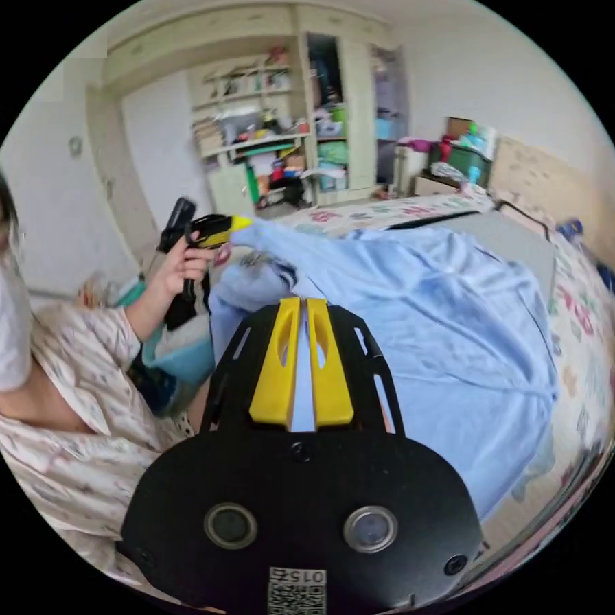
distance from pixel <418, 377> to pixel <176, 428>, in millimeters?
729 millimetres
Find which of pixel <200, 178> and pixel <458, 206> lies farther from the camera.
pixel <200, 178>
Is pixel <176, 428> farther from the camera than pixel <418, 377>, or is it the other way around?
pixel <176, 428>
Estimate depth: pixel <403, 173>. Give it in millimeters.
2075 millimetres
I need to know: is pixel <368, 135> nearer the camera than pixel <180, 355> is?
no
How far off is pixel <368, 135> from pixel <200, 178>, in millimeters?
2758 millimetres
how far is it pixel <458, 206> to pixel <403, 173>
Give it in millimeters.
1674 millimetres
